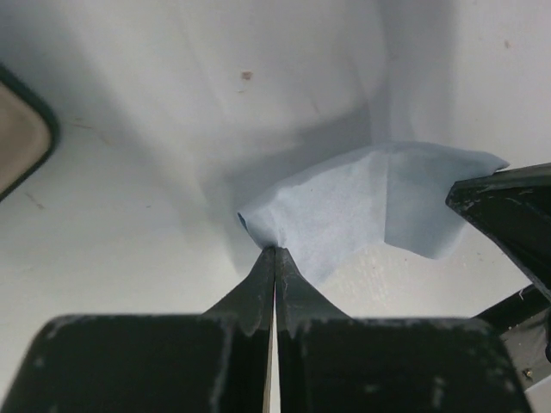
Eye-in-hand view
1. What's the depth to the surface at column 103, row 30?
It's 12.3 centimetres away.
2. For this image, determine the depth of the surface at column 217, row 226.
Estimated at 17.1 centimetres.
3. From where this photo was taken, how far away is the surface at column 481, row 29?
It's 17.2 centimetres away.
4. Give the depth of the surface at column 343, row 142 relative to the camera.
Approximately 17.4 centimetres.
